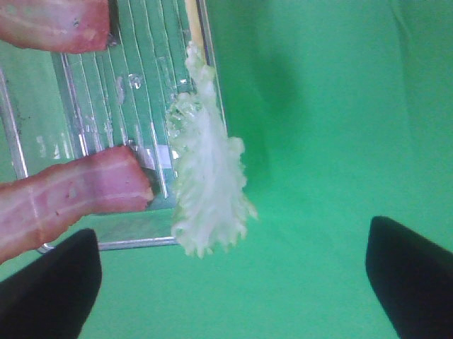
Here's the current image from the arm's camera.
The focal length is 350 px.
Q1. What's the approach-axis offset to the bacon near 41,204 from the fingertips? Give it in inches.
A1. 4.0 in

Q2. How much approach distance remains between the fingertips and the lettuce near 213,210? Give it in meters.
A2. 0.056 m

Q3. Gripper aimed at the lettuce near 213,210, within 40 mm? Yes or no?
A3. yes

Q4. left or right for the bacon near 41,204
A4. left

